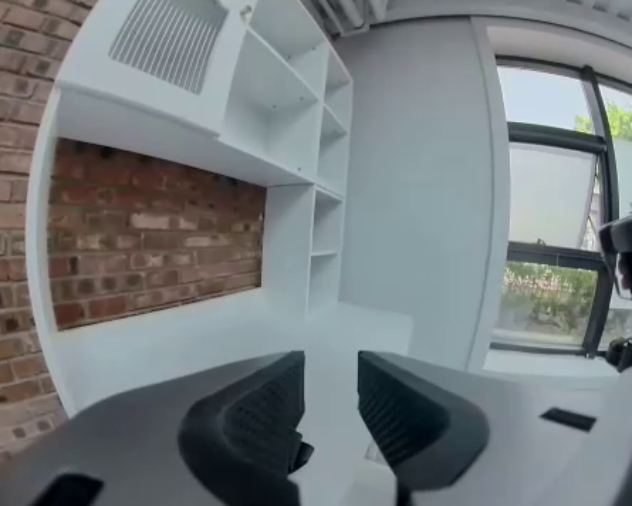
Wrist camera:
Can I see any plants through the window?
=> Yes, there is greenery visible outside the window.
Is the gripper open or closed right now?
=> The gripper is open, with a gap between its two fingers.
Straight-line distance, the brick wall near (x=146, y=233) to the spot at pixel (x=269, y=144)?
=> 21.6 inches
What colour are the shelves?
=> White
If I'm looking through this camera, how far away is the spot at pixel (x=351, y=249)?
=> 50.4 inches
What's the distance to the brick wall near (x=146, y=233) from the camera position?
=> 21.1 inches
